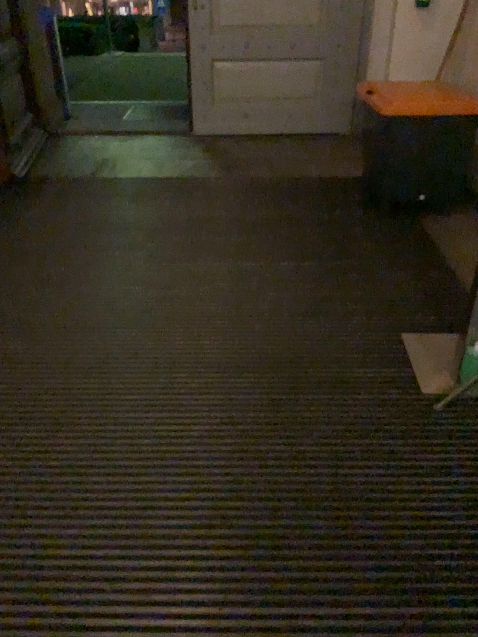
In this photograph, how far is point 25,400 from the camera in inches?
80.2

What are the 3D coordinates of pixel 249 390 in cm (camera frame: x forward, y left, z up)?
(208, -4, -31)

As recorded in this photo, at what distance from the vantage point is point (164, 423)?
1929 mm

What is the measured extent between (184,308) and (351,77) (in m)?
3.27

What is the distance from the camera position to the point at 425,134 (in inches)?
122

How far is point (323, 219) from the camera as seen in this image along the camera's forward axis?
3537 mm

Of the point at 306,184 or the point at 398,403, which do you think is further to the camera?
the point at 306,184

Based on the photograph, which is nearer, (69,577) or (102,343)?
(69,577)

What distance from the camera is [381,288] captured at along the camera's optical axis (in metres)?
2.75

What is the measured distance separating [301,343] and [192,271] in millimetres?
868

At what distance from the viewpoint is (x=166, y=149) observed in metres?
4.91

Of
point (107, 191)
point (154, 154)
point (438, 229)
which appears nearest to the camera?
point (438, 229)

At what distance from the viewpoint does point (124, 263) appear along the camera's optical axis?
3.00 meters

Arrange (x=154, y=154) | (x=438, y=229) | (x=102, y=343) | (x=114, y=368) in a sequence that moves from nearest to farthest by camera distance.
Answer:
(x=114, y=368) → (x=102, y=343) → (x=438, y=229) → (x=154, y=154)

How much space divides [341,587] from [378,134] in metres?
2.62

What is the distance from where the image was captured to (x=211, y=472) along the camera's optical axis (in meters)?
1.73

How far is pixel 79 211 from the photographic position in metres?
3.69

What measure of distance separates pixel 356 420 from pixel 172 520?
75 centimetres

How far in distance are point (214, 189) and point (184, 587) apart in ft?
10.2

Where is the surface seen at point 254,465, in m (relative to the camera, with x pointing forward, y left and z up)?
(1.76, -0.05, -0.51)

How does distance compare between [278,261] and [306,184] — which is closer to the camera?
[278,261]

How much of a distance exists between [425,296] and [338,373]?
31.6 inches

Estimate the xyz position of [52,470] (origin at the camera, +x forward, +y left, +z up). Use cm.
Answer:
(175, 61, -52)
